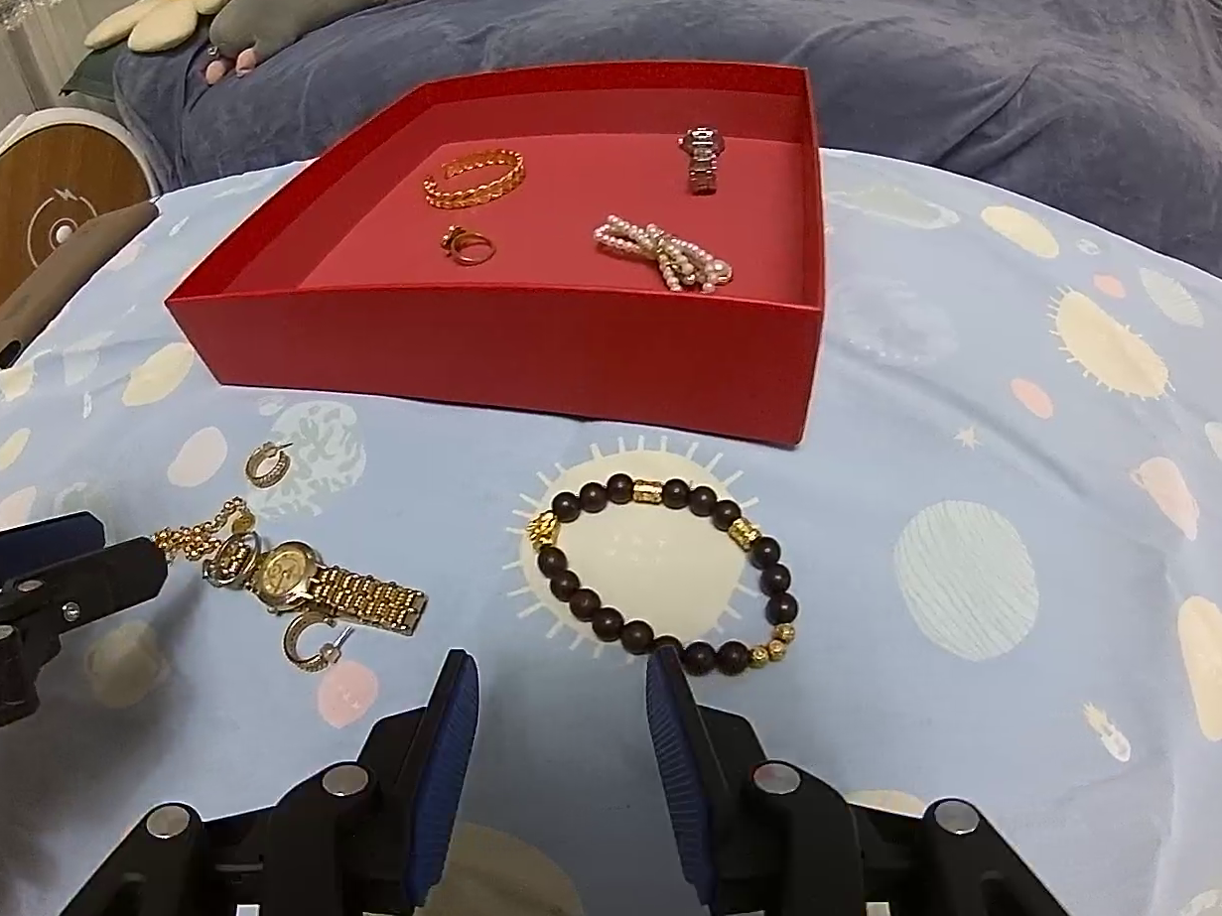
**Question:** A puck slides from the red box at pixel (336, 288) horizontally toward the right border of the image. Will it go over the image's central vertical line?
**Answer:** yes

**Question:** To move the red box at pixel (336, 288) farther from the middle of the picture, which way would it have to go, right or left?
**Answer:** left

